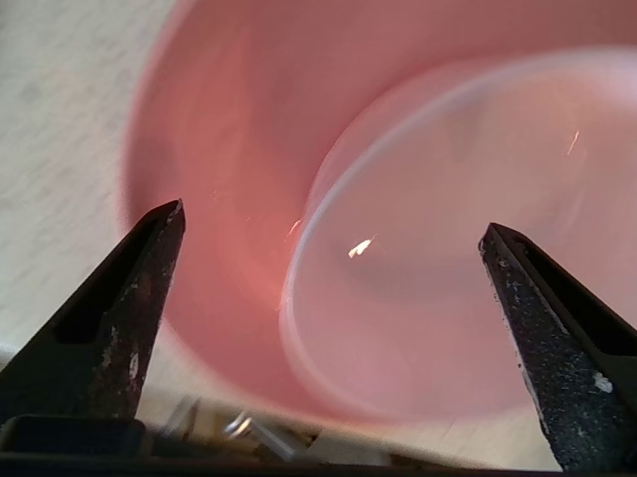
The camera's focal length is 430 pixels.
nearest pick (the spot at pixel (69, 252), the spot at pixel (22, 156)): the spot at pixel (22, 156)
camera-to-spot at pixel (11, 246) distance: 15.7 centimeters
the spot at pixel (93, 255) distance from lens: 16.5 centimeters
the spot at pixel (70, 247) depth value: 16.1 centimeters
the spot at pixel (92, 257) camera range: 16.5 centimeters
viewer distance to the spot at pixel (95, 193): 15.1 centimeters
